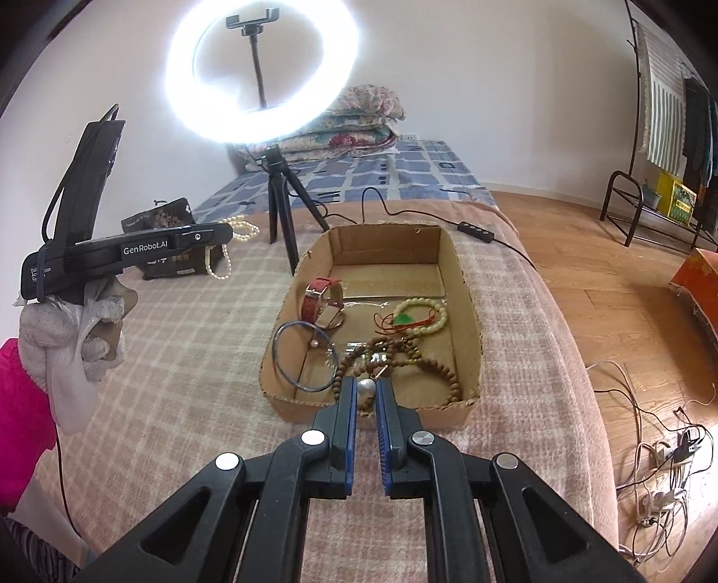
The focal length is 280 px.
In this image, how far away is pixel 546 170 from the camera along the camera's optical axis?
130.1 centimetres

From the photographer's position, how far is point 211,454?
0.213m

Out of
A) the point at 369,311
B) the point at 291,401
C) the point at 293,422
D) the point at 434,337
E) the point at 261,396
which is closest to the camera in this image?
the point at 291,401

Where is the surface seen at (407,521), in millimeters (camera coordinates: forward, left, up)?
(163, -35, -159)

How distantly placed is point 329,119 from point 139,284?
0.938 m

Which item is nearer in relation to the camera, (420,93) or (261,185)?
(261,185)

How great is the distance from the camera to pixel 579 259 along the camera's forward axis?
91.1 centimetres

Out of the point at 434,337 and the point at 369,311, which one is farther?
the point at 369,311

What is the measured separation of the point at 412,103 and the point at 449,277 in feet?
4.771

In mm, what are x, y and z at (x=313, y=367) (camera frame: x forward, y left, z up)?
(276, 49, -57)

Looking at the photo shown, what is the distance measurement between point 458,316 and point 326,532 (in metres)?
0.236

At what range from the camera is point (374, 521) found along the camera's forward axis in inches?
6.55

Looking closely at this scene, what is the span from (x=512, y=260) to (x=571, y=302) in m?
0.608

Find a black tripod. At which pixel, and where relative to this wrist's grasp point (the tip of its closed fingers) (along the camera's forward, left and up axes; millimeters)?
(281, 197), offset (253, 122, 209)

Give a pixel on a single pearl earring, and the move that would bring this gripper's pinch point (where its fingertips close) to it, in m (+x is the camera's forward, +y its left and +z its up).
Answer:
(366, 388), offset (-0.006, -0.001, 0.001)

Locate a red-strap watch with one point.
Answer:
[326,298]

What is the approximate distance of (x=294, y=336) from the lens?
0.881 feet

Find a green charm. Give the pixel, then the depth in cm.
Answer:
(403,319), 30.8 cm

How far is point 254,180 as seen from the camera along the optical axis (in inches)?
38.01

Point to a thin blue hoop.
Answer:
(303, 357)

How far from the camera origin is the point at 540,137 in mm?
1165

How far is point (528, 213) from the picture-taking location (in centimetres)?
124.4
